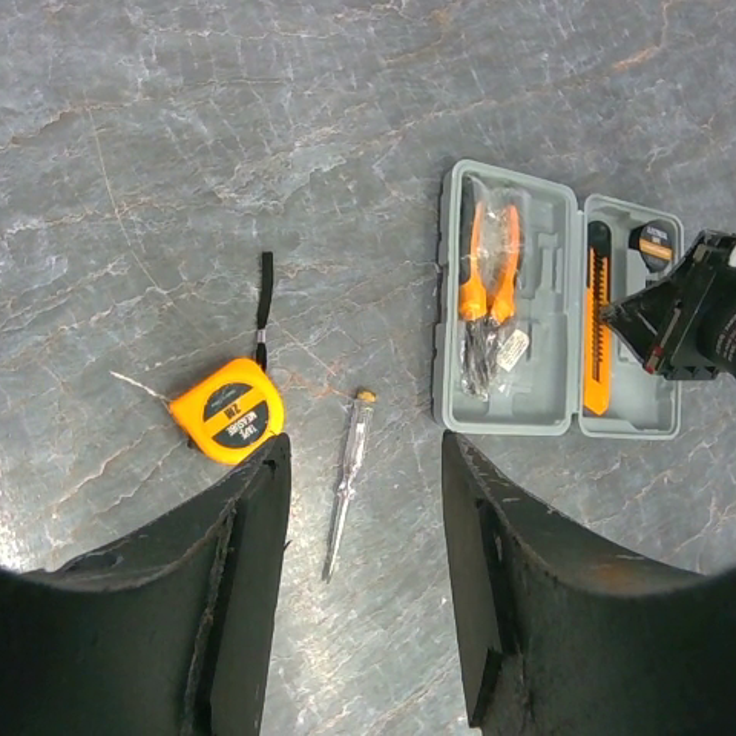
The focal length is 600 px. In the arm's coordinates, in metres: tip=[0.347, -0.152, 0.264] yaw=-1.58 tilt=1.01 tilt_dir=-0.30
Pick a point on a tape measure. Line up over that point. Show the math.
Tape measure: at (229, 410)
Going straight down, the gripper lands at: (204, 430)
Gap right in the image: about 0.015 m
Gap up in the image: about 0.013 m
Image right, in the arm's axes = (cos(yaw), sin(yaw)) = (cos(-1.58), sin(-1.58)) = (-0.009, -1.000)
Image up, in the arm's axes = (-sin(yaw), cos(yaw)) = (1.000, -0.009)
Move = gap right * image right + gap up * image up = 0.015 * (-0.009, -1.000) + 0.013 * (1.000, -0.009) = (0.013, -0.015) m
New position = tip + move = (0.347, -0.152) + (0.013, -0.015) = (0.360, -0.167) m
Distance to move = sqrt(0.013^2 + (-0.015)^2) = 0.01985 m
Lined up to begin with (within 0.02 m)? 0.01985 < 0.02, so yes
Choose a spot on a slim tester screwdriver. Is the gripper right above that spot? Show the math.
Slim tester screwdriver: at (347, 483)
Going straight down, the gripper lands at: (204, 430)
Gap right in the image: about 0.101 m
Gap up in the image: about -0.037 m
Image right, in the arm's axes = (cos(yaw), sin(yaw)) = (cos(-1.58), sin(-1.58)) = (-0.009, -1.000)
Image up, in the arm's axes = (-sin(yaw), cos(yaw)) = (1.000, -0.009)
Move = gap right * image right + gap up * image up = 0.101 * (-0.009, -1.000) + (-0.037) * (1.000, -0.009) = (-0.038, -0.101) m
New position = tip + move = (0.347, -0.152) + (-0.038, -0.101) = (0.309, -0.253) m
Distance to move = sqrt((-0.038)^2 + (-0.101)^2) = 0.108 m
Lined up (within 0.02 m)? 0.108 >= 0.02, so no
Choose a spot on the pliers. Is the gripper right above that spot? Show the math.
Pliers: at (503, 298)
Going straight down, the gripper lands at: (204, 430)
Gap right in the image: about 0.216 m
Gap up in the image: about 0.097 m
Image right, in the arm's axes = (cos(yaw), sin(yaw)) = (cos(-1.58), sin(-1.58)) = (-0.009, -1.000)
Image up, in the arm's axes = (-sin(yaw), cos(yaw)) = (1.000, -0.009)
Move = gap right * image right + gap up * image up = 0.216 * (-0.009, -1.000) + 0.097 * (1.000, -0.009) = (0.095, -0.217) m
New position = tip + move = (0.347, -0.152) + (0.095, -0.217) = (0.442, -0.369) m
Distance to move = sqrt(0.095^2 + (-0.217)^2) = 0.237 m
Lined up (within 0.02 m)? 0.237 >= 0.02, so no
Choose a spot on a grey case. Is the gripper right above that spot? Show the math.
Grey case: at (571, 307)
Going straight down, the gripper lands at: (204, 430)
Gap right in the image: about 0.287 m
Gap up in the image: about 0.097 m
Image right, in the arm's axes = (cos(yaw), sin(yaw)) = (cos(-1.58), sin(-1.58)) = (-0.009, -1.000)
Image up, in the arm's axes = (-sin(yaw), cos(yaw)) = (1.000, -0.009)
Move = gap right * image right + gap up * image up = 0.287 * (-0.009, -1.000) + 0.097 * (1.000, -0.009) = (0.094, -0.288) m
New position = tip + move = (0.347, -0.152) + (0.094, -0.288) = (0.441, -0.440) m
Distance to move = sqrt(0.094^2 + (-0.288)^2) = 0.303 m
Lined up (within 0.02 m)? 0.303 >= 0.02, so no
